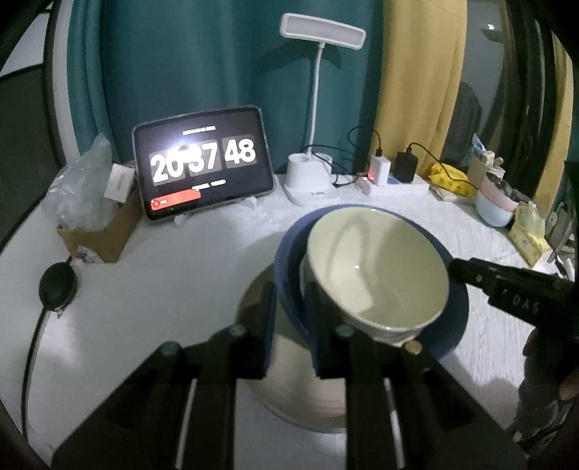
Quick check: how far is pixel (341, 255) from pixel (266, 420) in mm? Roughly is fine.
approx. 166 millimeters
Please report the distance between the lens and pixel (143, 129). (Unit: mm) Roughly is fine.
approx. 294 millimeters
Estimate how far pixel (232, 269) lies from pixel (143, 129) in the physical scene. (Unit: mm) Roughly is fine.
approx. 289 millimeters
